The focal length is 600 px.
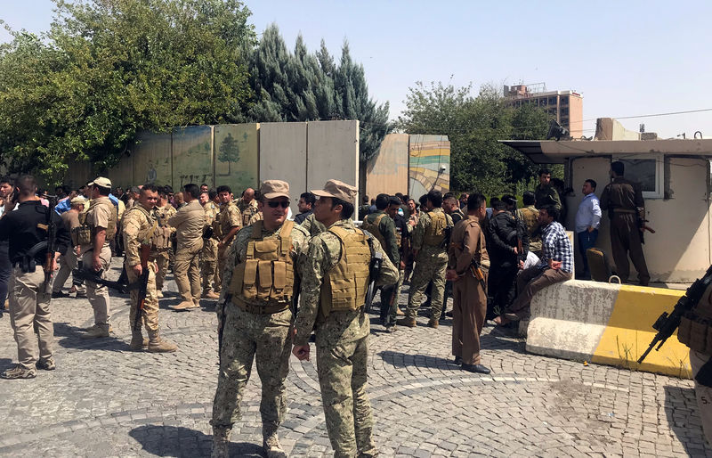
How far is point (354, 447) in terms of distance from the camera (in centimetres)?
383

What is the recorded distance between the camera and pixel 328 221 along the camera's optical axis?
14.2 feet

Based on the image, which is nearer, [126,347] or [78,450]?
[78,450]

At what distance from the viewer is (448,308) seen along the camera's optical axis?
10.0 metres

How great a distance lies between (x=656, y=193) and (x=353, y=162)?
29.4ft

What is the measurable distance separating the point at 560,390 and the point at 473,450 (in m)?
1.70

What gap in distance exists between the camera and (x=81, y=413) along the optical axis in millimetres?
5000

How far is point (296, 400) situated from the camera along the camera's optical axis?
546 cm

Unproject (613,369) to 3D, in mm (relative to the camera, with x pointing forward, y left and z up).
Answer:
(6441, -2750, -1496)

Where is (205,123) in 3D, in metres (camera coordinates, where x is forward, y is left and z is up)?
(21.47, 5.37, 3.75)

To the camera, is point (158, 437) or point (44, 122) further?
point (44, 122)

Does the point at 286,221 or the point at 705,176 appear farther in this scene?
the point at 705,176

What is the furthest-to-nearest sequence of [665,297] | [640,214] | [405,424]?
[640,214] → [665,297] → [405,424]

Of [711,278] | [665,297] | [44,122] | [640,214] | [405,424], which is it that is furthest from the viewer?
[44,122]

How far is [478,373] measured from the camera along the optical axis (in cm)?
632

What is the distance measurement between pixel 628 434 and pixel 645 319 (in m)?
2.15

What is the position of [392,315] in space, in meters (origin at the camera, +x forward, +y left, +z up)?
(8.03, -0.48, -1.15)

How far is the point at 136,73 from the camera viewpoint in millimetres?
20766

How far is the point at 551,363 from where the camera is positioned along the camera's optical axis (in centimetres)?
663

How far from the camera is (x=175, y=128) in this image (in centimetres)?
2012

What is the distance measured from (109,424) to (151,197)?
120 inches

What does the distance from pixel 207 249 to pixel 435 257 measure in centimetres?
405

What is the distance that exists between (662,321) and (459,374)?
2273mm
